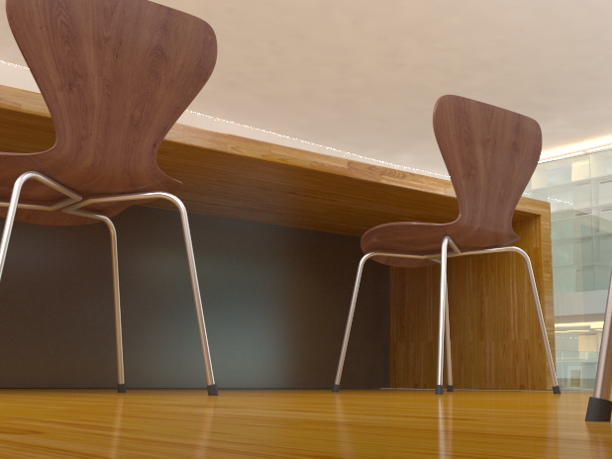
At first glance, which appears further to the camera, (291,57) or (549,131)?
(549,131)

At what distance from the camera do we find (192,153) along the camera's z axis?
211cm

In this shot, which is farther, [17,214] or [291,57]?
[291,57]

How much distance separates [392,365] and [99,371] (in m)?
1.15

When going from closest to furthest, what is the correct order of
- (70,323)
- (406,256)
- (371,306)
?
(406,256)
(70,323)
(371,306)

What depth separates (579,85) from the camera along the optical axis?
8.16 m

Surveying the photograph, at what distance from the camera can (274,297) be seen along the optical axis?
3.01 metres

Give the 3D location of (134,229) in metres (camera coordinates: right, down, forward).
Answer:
(-0.53, 0.00, 2.73)

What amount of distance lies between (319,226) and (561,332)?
0.89 meters

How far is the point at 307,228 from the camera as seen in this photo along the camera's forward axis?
10.2ft

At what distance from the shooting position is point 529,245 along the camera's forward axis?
9.24ft

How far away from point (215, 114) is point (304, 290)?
6.65 metres

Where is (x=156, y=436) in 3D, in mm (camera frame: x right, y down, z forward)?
(-70, 98, 422)

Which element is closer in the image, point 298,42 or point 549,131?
point 298,42

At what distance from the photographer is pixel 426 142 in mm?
10174

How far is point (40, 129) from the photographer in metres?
1.93

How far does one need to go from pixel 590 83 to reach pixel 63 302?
6660 millimetres

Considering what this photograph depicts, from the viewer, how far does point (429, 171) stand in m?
11.5

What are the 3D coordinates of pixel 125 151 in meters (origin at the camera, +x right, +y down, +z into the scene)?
(-0.31, -0.14, 1.55)

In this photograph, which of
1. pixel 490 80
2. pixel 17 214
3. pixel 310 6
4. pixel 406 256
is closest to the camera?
pixel 17 214

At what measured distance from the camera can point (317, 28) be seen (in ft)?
24.4

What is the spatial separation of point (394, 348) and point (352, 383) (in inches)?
8.9

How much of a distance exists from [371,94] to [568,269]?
6.20 meters
